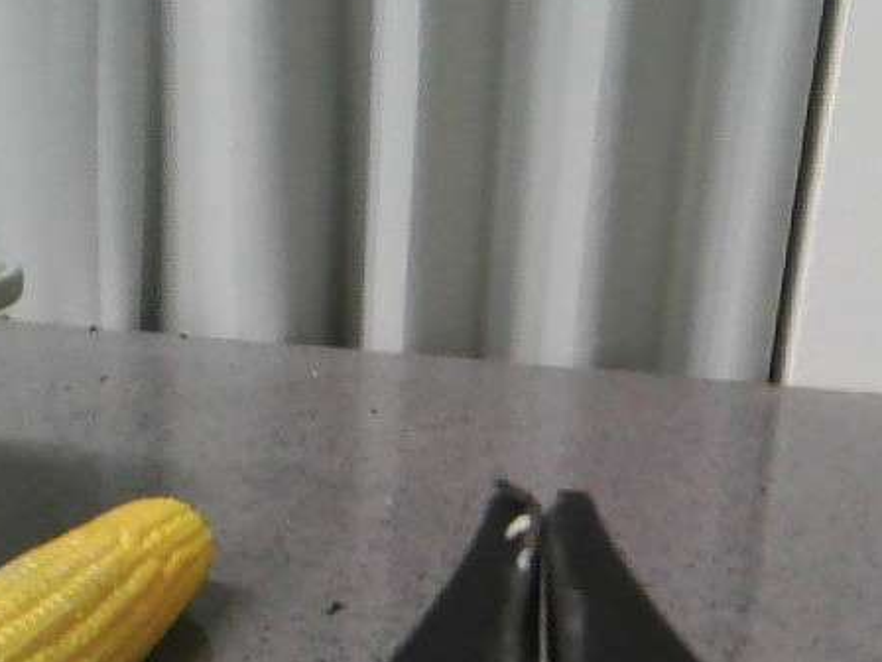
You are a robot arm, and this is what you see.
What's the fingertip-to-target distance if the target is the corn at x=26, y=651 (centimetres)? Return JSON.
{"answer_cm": 20.2}

